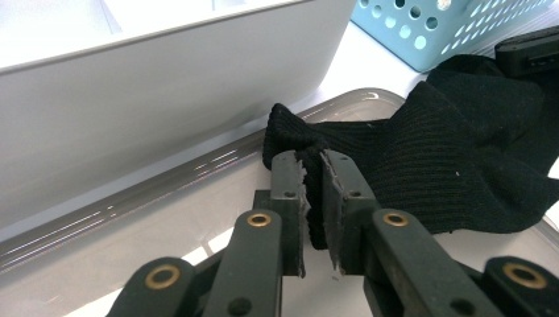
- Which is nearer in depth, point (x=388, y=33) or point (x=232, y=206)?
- Going with point (x=232, y=206).
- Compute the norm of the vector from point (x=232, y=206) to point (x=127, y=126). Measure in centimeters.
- Roughly 6.0 cm.
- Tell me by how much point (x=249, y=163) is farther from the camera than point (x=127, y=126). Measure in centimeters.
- I'd say 4.4 cm.
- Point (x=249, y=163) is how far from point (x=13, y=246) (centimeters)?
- Around 10.7 cm.
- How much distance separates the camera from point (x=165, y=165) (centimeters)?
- Approximately 14.7 cm.
